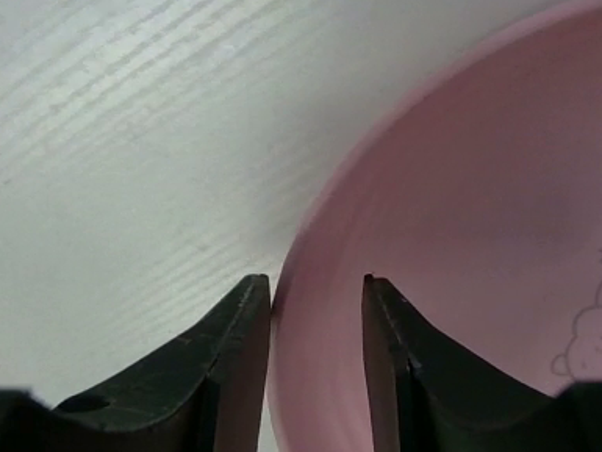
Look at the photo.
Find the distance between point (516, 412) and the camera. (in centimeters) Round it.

Point (516, 412) sits about 7 centimeters away.

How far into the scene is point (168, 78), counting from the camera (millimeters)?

That's 157 millimeters.

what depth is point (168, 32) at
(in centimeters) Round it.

Close to 15 centimeters.

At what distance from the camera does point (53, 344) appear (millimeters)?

It's about 188 millimeters away.

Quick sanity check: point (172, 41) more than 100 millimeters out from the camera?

Yep.

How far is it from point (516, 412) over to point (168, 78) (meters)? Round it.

Approximately 0.12 meters.

